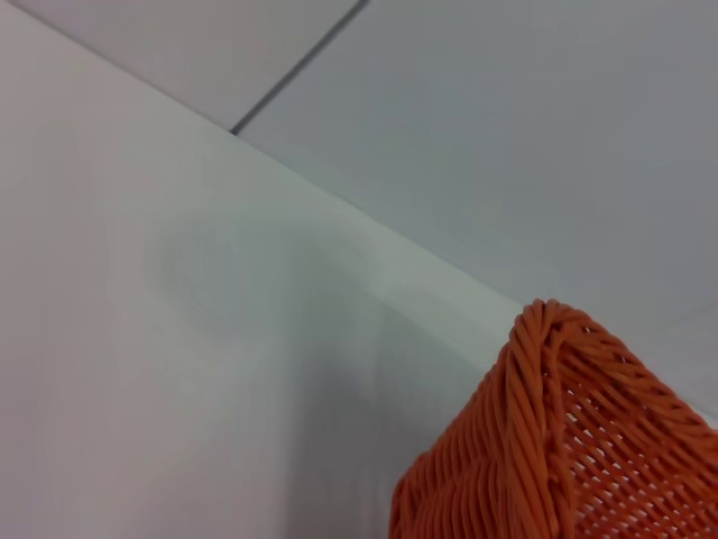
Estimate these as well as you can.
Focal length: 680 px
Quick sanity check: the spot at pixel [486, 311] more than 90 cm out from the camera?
Nope.
